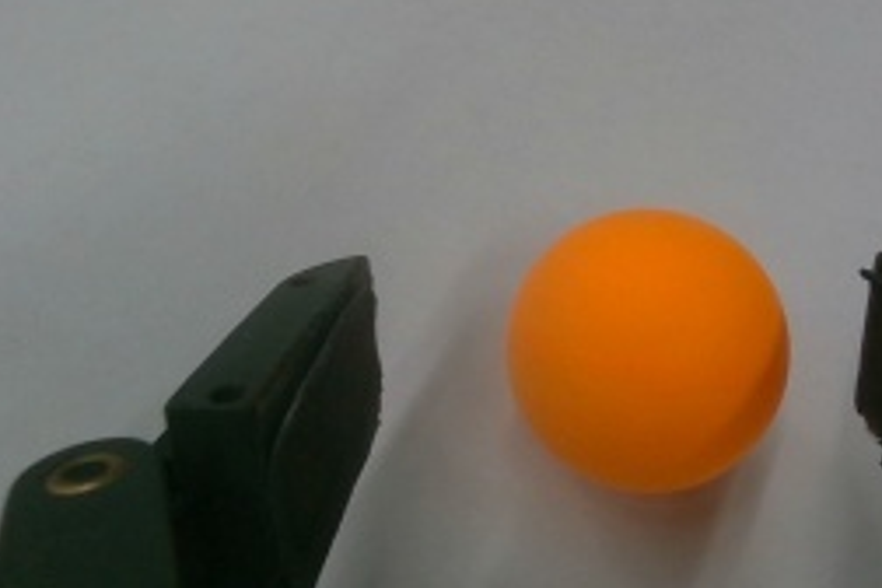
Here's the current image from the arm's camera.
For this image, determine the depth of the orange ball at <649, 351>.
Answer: 9.5 centimeters
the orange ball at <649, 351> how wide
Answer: 3.8 centimeters
